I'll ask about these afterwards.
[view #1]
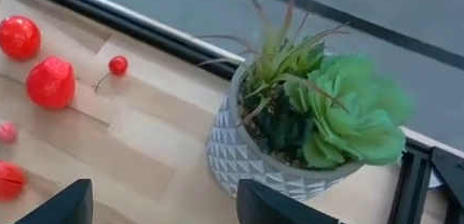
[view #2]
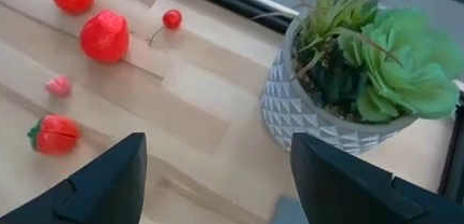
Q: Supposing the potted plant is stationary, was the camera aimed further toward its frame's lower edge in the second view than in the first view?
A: Yes.
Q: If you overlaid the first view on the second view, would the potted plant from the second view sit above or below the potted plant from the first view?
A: Above.
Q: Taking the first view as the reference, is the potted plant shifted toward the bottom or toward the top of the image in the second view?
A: Toward the top.
